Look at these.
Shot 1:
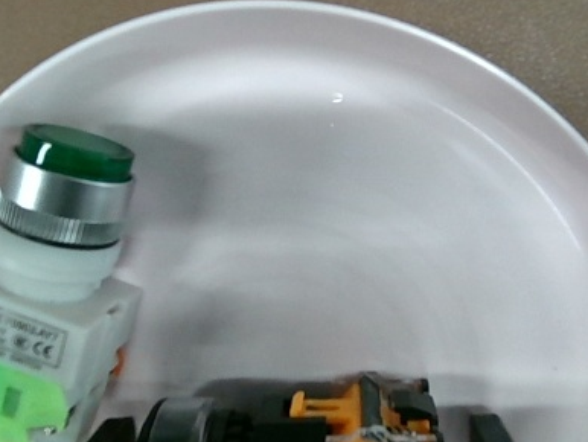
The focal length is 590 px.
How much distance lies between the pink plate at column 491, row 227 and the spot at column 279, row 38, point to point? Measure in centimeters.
7 centimeters.

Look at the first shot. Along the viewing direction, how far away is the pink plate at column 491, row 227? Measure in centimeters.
14 centimeters.

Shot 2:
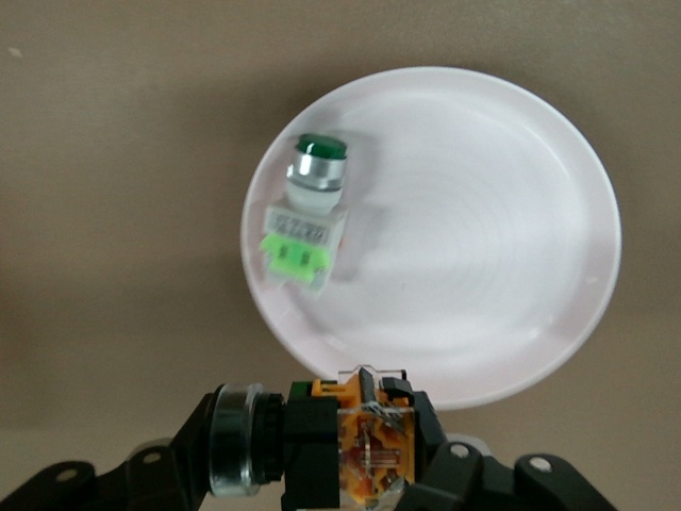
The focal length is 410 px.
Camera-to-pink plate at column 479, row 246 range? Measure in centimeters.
22 centimeters.

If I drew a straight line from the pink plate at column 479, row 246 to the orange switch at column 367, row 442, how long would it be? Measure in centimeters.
13 centimeters.

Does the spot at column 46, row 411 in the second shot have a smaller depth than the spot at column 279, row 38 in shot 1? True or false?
False.

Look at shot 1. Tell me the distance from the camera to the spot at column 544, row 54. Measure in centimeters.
13 centimeters.

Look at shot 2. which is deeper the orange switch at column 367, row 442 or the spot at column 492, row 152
The spot at column 492, row 152.

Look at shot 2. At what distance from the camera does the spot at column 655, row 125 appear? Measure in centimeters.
18 centimeters.

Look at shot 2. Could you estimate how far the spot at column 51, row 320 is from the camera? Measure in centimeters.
31 centimeters.

